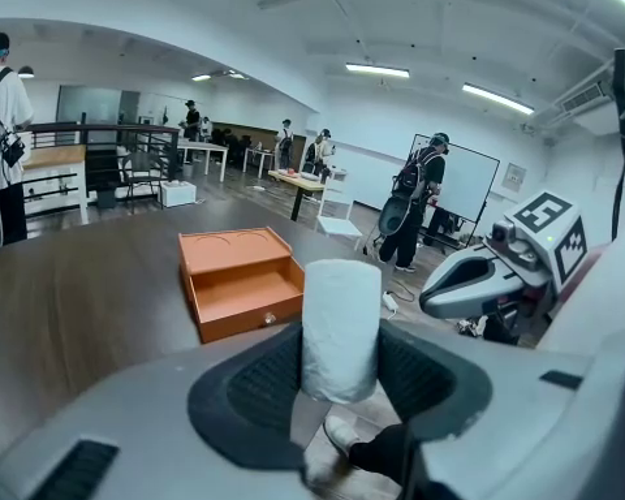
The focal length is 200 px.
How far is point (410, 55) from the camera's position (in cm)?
233.5

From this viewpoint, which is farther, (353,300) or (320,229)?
(320,229)

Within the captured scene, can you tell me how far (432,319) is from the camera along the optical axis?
1651 millimetres

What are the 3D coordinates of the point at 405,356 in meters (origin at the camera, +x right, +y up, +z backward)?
(0.037, -0.045, -0.072)

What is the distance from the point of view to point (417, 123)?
356.9 centimetres

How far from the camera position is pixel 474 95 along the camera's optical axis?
8.253ft

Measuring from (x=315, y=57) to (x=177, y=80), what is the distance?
410.2 cm

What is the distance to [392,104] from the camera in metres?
3.688

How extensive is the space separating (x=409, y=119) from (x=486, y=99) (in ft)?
5.832

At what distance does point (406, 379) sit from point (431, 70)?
4.827 metres

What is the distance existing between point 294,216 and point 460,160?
2.434 metres

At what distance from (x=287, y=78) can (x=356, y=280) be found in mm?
4810

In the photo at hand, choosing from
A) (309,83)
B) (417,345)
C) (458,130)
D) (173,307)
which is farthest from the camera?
(309,83)

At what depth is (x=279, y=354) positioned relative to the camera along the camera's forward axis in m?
0.078

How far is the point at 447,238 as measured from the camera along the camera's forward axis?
142.84 inches

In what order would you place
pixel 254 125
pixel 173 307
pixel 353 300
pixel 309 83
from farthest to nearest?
pixel 254 125
pixel 309 83
pixel 173 307
pixel 353 300

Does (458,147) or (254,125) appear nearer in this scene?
(458,147)

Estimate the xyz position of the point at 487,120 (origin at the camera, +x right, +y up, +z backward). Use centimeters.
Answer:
(379.8, 278.6, -276.5)

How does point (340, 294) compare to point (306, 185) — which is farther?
point (306, 185)

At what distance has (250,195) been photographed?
11.792ft

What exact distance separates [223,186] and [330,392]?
4259 millimetres

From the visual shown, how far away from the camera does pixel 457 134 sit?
10.570 ft

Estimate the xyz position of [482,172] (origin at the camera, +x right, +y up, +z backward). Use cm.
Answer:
(230.9, 102.2, -198.4)
